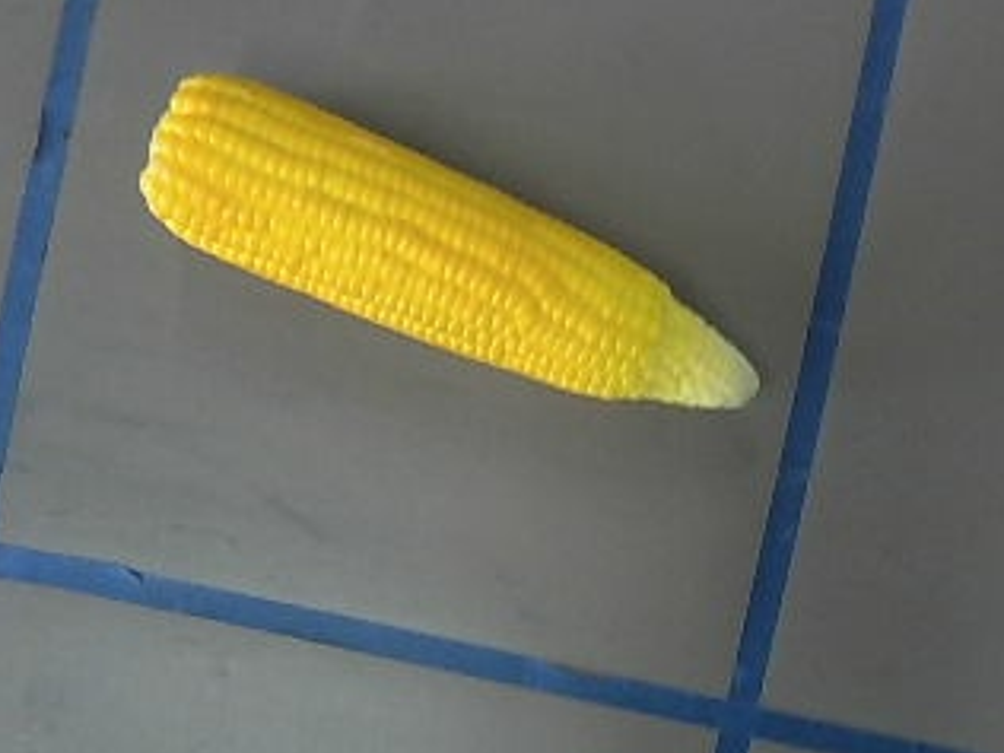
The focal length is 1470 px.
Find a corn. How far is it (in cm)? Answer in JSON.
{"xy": [262, 179], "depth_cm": 39.8}
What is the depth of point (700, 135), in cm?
44.1
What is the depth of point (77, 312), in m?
0.444
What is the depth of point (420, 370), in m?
0.445
